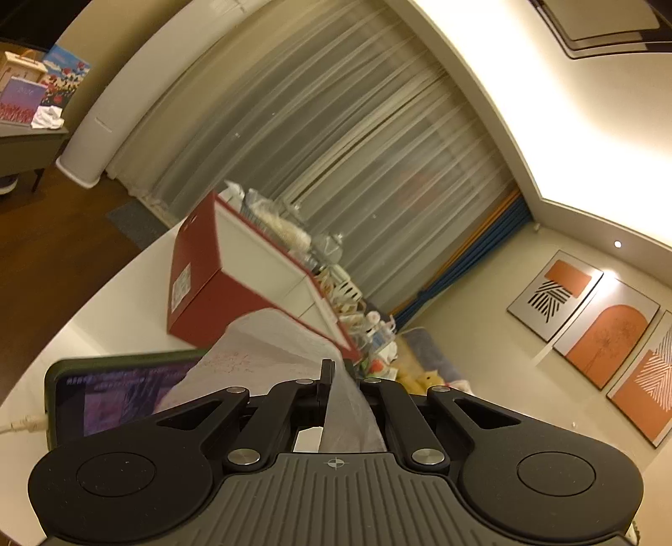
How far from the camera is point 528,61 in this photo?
123.3 centimetres

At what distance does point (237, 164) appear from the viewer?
6.721 feet

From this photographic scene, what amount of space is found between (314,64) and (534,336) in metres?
2.459

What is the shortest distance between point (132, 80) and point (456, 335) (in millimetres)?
2855

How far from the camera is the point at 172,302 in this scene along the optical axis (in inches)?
12.95

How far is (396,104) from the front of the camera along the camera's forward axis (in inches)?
79.50

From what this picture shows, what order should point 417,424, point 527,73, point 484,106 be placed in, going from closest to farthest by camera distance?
point 417,424, point 527,73, point 484,106

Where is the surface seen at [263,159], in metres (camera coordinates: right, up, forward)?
(-0.521, 0.940, 2.072)

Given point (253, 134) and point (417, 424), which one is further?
point (253, 134)

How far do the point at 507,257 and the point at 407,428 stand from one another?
109.99 inches

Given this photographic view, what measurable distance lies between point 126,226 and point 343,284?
1.541 m

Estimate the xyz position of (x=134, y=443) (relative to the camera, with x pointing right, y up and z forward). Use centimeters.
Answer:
(-4.7, -3.6, 5.6)

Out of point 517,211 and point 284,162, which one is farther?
point 517,211

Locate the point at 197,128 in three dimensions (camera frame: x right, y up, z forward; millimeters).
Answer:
(-968, 1136, 1833)

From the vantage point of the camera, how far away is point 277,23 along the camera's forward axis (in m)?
1.579

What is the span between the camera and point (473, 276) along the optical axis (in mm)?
2590

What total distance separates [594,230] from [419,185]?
1444 millimetres

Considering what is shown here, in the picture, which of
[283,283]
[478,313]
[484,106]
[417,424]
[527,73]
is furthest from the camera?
[478,313]

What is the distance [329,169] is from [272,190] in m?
0.444

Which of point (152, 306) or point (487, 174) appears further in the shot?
point (487, 174)

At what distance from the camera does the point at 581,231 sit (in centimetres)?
185.5

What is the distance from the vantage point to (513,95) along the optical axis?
5.155 ft

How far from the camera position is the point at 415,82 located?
6.400ft
